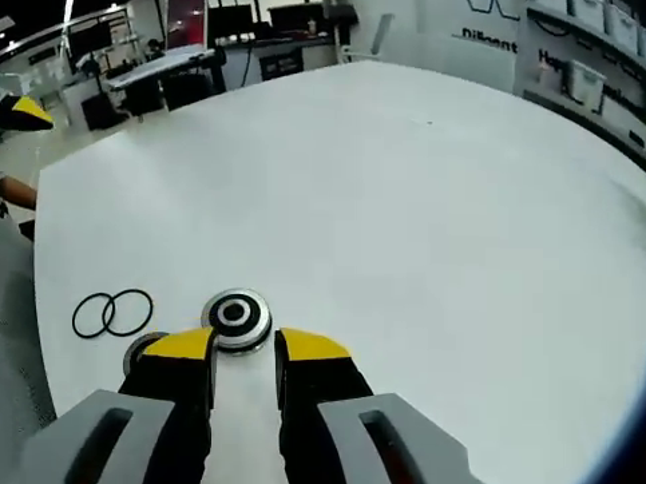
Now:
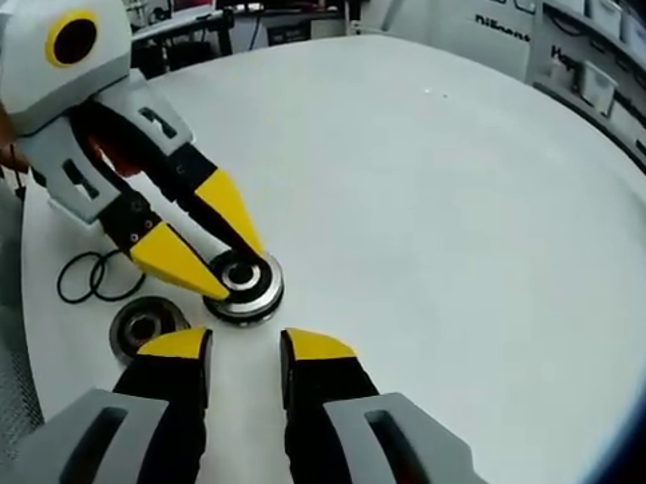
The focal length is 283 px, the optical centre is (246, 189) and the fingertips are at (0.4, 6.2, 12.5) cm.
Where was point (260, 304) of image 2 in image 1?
[250, 336]
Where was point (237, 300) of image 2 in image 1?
[231, 334]
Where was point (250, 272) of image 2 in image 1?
[242, 310]
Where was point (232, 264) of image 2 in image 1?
[226, 303]
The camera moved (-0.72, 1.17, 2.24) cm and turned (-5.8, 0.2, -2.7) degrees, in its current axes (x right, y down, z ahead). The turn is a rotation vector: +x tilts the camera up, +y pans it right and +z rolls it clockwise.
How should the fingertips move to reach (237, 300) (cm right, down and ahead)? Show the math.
Match in image 1: (231, 334)
Lens distortion: too large to triangulate
Estimated depth: about 13.1 cm
Right of the camera: about -0.5 cm
Down from the camera: about 5.4 cm
From the fingertips = (right, down, depth) - fingertips = (-0.5, 5.4, 13.1) - (0.4, 6.2, 12.5) = (-0.9, -0.8, 0.6) cm
Between the fingers? maybe
